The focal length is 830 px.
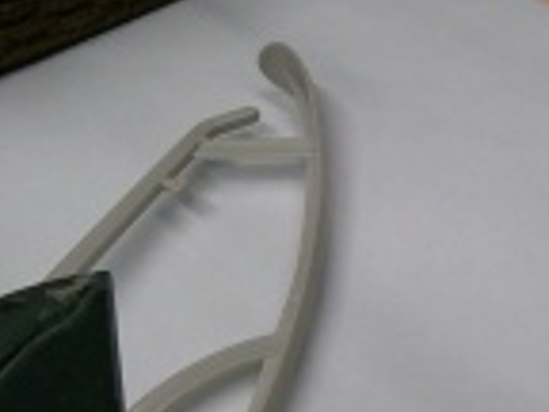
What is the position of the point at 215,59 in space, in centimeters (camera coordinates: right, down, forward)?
(-2.8, -7.4, 43.9)

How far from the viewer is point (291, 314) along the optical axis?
290 millimetres

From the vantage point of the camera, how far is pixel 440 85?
1.283 ft

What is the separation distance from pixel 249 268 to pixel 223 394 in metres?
0.06

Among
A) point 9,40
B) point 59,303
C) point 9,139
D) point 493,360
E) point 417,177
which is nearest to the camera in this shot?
point 59,303

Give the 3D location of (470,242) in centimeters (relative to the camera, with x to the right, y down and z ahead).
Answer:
(7.5, 1.4, 31.0)

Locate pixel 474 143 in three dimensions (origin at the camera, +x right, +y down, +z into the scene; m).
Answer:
(0.088, -0.028, 0.356)

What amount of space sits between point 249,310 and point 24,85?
0.673ft

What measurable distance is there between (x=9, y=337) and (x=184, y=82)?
0.36 m

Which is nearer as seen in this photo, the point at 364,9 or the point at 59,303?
the point at 59,303

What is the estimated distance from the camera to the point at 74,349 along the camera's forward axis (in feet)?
0.27

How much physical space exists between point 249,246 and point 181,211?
1.50 inches

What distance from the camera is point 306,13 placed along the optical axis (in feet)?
1.51

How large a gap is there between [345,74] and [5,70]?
171 millimetres

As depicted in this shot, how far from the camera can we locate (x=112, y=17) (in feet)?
1.54

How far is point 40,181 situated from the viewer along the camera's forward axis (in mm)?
381

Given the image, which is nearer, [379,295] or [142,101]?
[379,295]

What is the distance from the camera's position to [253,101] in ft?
1.33

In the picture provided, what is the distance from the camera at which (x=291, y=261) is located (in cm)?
31.8

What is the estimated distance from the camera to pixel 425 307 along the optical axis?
0.29 meters

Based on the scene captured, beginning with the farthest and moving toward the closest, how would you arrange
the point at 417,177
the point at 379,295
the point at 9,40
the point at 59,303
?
the point at 9,40
the point at 417,177
the point at 379,295
the point at 59,303

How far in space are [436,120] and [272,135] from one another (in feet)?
0.24
